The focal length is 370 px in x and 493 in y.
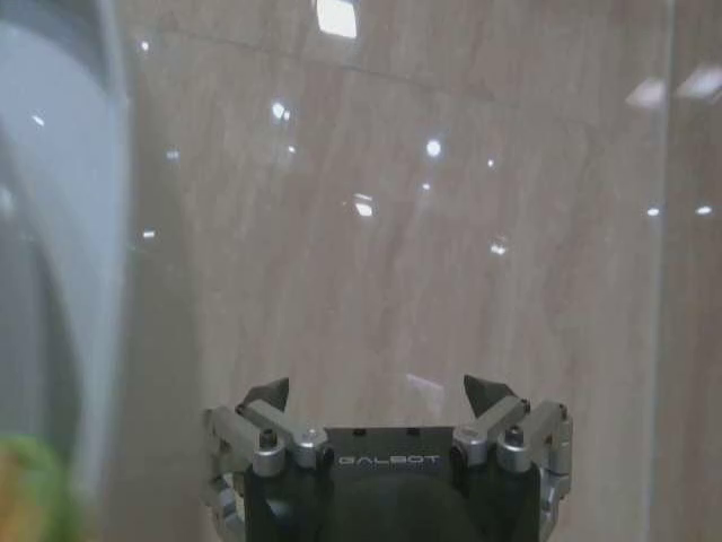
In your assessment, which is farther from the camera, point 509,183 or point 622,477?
point 509,183

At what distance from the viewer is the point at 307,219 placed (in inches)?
19.45

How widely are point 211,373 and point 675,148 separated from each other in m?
0.619

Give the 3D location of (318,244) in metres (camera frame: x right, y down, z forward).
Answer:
(-0.060, -0.031, 0.486)

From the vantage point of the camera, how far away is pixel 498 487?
0.117 m

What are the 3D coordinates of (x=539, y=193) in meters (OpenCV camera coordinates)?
(0.228, -0.079, 0.466)

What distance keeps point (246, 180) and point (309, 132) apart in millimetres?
102

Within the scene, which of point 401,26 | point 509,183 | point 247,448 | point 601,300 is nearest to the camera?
point 247,448

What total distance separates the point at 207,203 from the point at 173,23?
23.8 cm

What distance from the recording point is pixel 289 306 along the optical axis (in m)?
0.475

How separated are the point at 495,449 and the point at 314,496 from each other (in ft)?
0.212

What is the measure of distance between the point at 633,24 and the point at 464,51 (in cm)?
23.2

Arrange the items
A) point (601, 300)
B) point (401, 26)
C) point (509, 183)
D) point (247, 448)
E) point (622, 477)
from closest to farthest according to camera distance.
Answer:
point (247, 448) → point (622, 477) → point (601, 300) → point (509, 183) → point (401, 26)

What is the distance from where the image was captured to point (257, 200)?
50.5cm

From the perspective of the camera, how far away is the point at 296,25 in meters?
0.542

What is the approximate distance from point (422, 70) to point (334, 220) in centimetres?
20.5

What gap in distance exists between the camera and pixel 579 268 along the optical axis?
0.442 metres

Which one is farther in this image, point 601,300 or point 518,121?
point 518,121

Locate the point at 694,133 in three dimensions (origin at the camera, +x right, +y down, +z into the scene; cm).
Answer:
(38.0, -12.1, 41.1)

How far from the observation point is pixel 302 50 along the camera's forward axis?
535 millimetres

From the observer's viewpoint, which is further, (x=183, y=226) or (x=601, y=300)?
(x=183, y=226)

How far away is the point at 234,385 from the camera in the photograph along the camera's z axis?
1.513 feet

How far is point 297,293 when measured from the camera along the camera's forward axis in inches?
18.78
